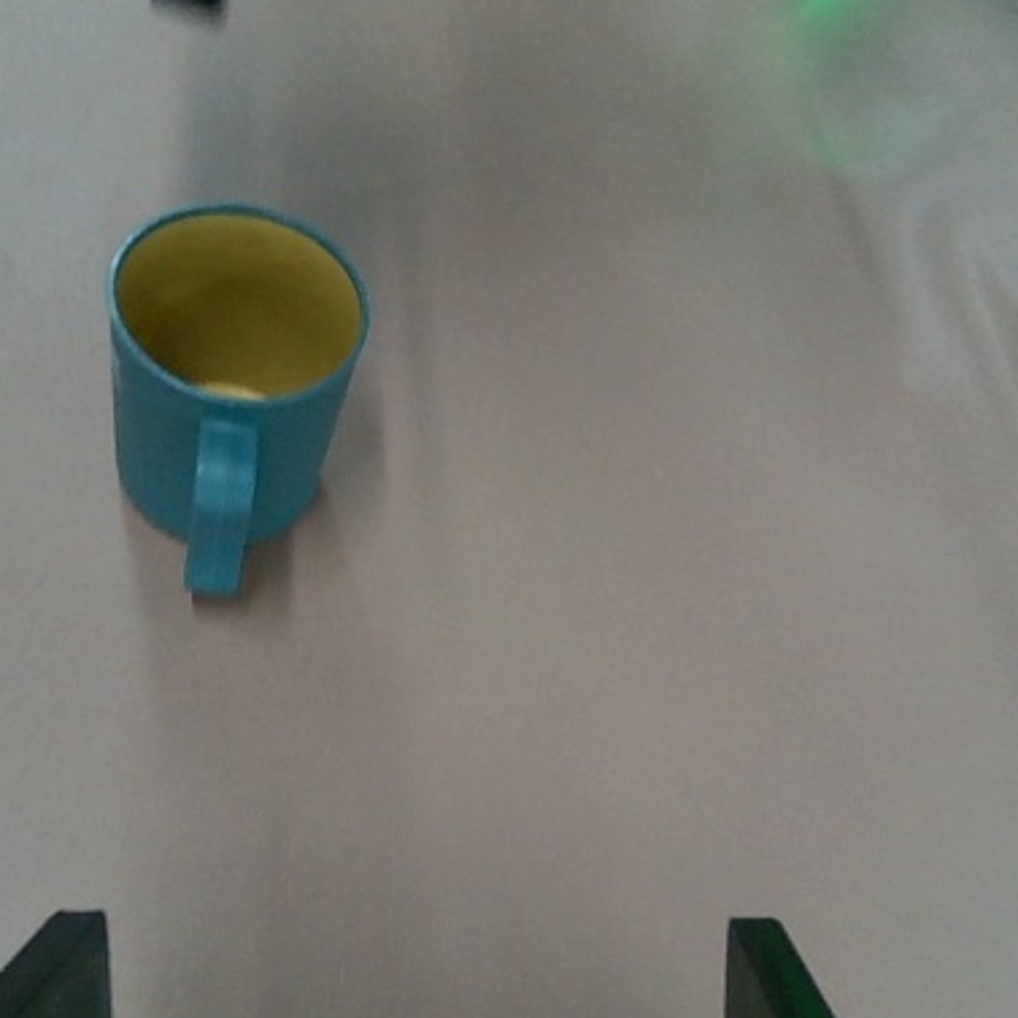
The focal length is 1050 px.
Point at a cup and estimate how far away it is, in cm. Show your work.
Pixel: (241, 311)
Edge pixels: (113, 405), (343, 395)
Size in pixels = sqrt((343 - 113)^2 + (405 - 395)^2) = 230 px
Physical size ≈ 7.5 cm
Depth = focal length * physical size / size in pixels = 1050 * 7.5 / 230 = 34.2 cm
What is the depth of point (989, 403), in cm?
55.9
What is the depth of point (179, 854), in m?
0.329
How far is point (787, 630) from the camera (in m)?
0.443
